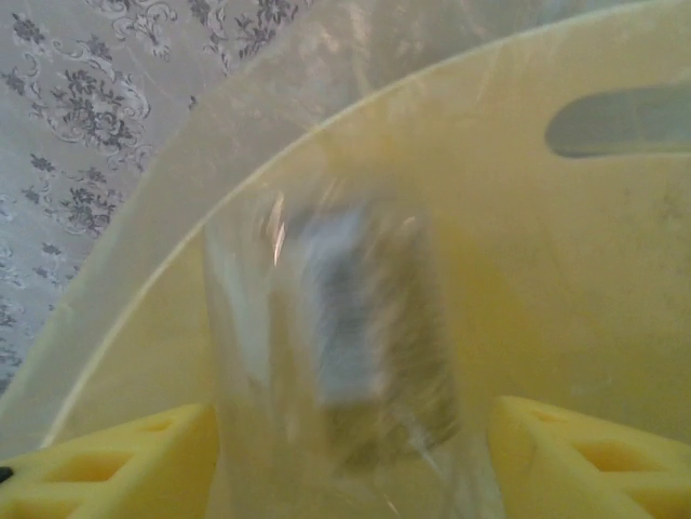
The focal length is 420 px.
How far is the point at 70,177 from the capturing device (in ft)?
0.913

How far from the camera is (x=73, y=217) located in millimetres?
305

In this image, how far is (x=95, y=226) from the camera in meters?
0.312

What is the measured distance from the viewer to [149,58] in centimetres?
22.4

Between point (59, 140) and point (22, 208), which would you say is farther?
point (22, 208)

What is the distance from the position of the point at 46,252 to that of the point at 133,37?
0.663ft

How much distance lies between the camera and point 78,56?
0.726 feet

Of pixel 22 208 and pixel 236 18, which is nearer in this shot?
pixel 236 18

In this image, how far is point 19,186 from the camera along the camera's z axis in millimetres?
282

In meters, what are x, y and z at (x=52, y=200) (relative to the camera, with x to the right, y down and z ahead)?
(-0.206, -0.042, 0.292)

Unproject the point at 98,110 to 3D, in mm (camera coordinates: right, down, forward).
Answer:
(-145, -87, 244)

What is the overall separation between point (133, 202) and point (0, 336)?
0.847ft

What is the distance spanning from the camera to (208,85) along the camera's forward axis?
9.30 inches

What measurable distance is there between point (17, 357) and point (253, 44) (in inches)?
17.10

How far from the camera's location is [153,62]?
225 millimetres

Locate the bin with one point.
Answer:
[605,281]

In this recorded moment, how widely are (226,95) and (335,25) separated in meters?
0.073

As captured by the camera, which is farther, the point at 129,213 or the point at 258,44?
the point at 129,213
